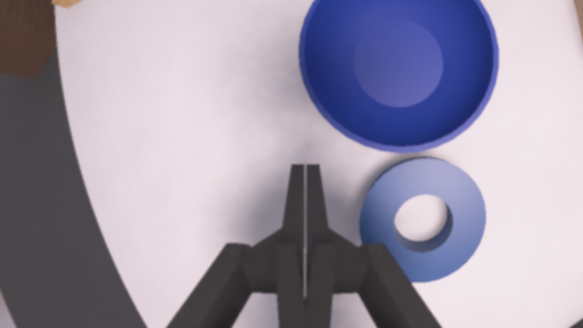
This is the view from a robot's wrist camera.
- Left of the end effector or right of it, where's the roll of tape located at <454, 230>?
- Right
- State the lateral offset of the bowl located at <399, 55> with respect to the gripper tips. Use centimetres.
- Right by 5.3 centimetres
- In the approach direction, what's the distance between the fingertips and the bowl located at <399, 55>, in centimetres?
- 7.2 centimetres
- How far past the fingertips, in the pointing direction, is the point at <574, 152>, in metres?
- 0.015 metres
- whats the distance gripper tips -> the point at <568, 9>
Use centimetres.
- 20.1 centimetres
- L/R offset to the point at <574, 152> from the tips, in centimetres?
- Right by 16.7 centimetres
